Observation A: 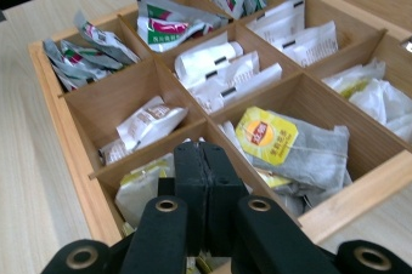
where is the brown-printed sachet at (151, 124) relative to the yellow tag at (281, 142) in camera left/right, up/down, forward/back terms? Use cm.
Left by 7.5cm, then up by 1.2cm, then forward by 1.9cm.
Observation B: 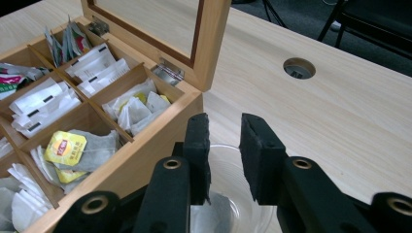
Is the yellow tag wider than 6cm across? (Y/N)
N.
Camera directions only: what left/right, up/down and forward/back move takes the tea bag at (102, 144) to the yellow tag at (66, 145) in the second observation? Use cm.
Left by 3.3cm, then down by 0.1cm, then back by 0.1cm.
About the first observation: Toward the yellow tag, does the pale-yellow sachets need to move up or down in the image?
Up.
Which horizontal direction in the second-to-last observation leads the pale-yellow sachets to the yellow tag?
Right.
